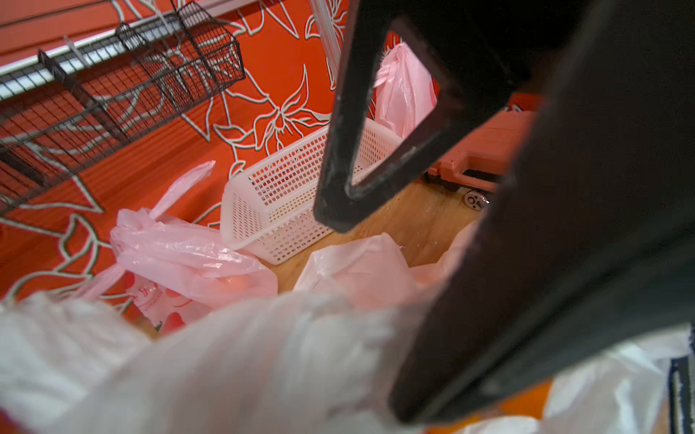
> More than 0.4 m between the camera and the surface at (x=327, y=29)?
Yep
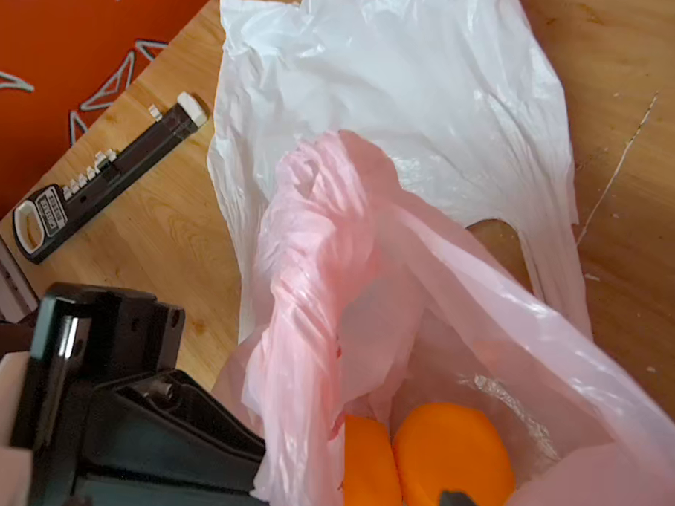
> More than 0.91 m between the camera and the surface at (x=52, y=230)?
Nope
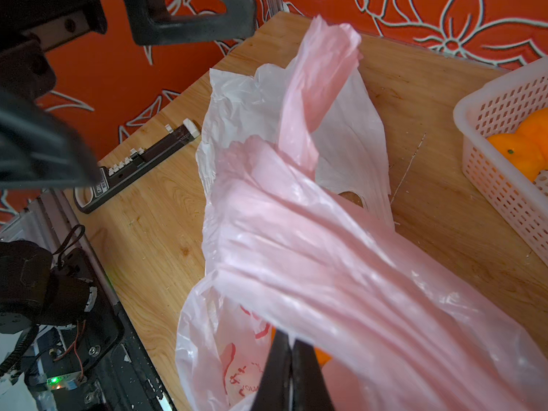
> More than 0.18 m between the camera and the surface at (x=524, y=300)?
Yep
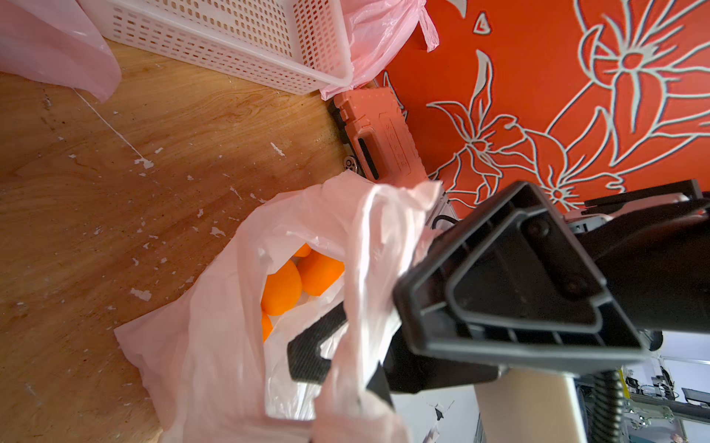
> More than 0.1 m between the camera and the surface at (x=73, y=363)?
Yep
